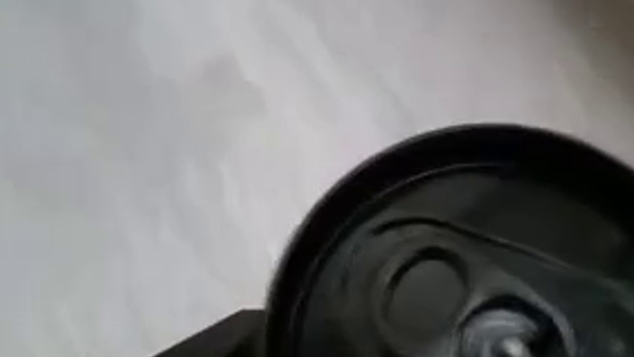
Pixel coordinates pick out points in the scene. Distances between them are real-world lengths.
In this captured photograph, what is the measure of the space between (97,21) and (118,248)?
89 mm

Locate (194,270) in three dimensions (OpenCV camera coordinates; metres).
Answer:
(-0.040, 0.031, 0.251)

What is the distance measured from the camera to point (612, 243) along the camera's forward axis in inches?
3.89

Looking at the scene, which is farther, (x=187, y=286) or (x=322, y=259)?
(x=187, y=286)

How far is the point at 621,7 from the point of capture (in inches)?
10.92

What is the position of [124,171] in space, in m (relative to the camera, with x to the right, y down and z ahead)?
(-0.065, -0.002, 0.265)

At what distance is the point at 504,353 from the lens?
0.096 m

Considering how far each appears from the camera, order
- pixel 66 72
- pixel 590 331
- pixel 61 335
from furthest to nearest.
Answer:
pixel 66 72 → pixel 61 335 → pixel 590 331

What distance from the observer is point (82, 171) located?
266 mm

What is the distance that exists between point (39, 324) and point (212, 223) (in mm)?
63

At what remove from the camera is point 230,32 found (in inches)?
11.19

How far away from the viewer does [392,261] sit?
105 millimetres

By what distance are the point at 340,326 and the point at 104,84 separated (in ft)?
0.653

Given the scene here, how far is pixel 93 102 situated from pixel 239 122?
5.3cm

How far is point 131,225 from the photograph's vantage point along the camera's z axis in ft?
0.846

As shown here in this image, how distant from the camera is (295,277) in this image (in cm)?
10.9

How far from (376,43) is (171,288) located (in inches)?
4.54

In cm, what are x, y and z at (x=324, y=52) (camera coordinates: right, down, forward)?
(0.4, -4.7, 27.9)

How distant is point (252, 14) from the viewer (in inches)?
11.27

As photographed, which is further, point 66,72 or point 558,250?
point 66,72

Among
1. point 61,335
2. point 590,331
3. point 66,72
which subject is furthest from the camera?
point 66,72

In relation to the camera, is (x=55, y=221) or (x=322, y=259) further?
(x=55, y=221)

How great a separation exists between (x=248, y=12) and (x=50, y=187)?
0.095 meters
